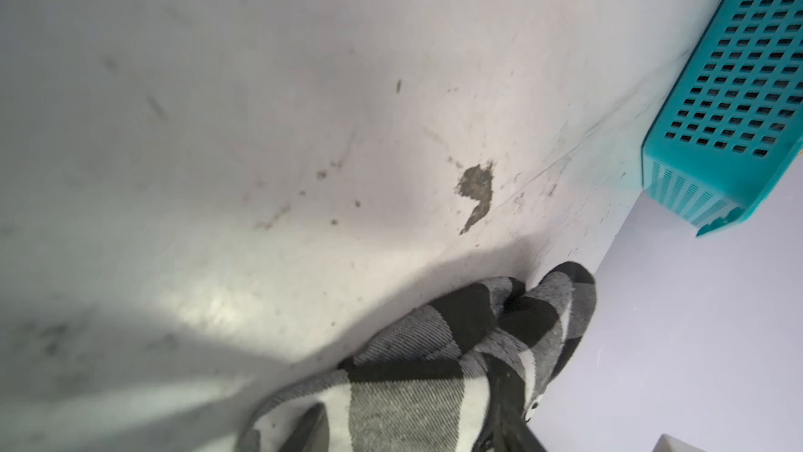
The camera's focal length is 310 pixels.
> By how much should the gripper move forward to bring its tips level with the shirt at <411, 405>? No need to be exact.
1 centimeter
